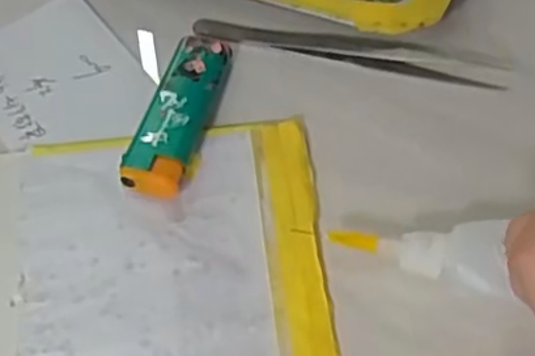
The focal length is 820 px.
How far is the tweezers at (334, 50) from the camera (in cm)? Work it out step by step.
Opposite edges: (193, 33), (504, 88)
True span across the line of sight ~ 13.6 cm
Apparent span = sqrt((504 - 193)**2 + (88 - 33)**2) = 316 px
Depth = focal length * true span / apparent span = 820 * 13.6 / 316 = 35.3 cm
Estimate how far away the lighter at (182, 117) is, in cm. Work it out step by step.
Opposite edges: (218, 41), (141, 194)
True span across the line of sight ~ 6.7 cm
Apparent span = sqrt((218 - 141)**2 + (194 - 41)**2) = 171 px
Depth = focal length * true span / apparent span = 820 * 6.7 / 171 = 32.1 cm
